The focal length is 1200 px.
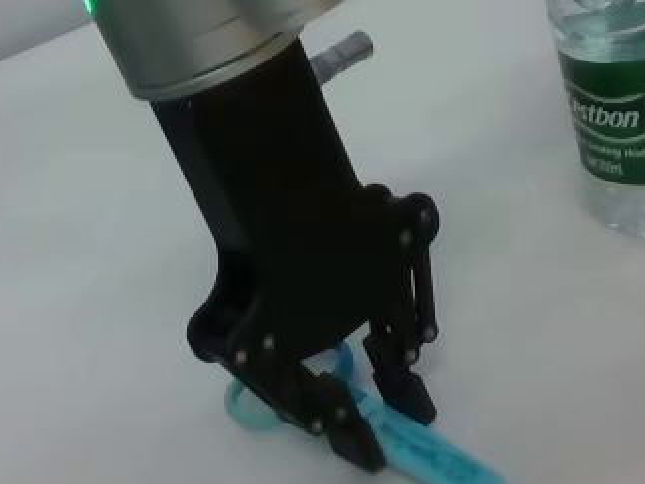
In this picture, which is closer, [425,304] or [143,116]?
[425,304]

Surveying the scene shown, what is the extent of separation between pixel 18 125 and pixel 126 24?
17.69 inches

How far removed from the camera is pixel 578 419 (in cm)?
40.9

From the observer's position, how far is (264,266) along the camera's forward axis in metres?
0.349

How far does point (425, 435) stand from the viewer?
411mm

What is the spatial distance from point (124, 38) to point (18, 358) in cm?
25.4

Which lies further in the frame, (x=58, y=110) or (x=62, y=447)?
(x=58, y=110)

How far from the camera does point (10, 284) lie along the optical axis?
1.922 feet

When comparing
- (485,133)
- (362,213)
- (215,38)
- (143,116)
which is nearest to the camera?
(215,38)

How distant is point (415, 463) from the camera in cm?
40.5

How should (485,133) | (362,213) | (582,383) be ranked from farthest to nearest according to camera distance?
(485,133) → (582,383) → (362,213)

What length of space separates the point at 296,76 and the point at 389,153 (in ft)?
0.844

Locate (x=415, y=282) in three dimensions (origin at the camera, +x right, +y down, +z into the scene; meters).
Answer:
(0.030, 0.013, 0.396)

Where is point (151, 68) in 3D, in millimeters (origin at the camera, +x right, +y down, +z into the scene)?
(-46, -47, 318)

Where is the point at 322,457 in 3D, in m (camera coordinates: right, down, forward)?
(0.000, 0.075, 0.428)

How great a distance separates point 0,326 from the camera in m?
0.558

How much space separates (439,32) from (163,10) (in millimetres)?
392

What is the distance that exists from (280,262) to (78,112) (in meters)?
0.413

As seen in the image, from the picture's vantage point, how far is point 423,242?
390mm

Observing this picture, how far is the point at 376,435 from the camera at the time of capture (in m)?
0.409

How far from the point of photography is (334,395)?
0.382 meters

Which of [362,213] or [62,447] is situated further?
[62,447]

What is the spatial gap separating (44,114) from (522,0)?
0.300 meters
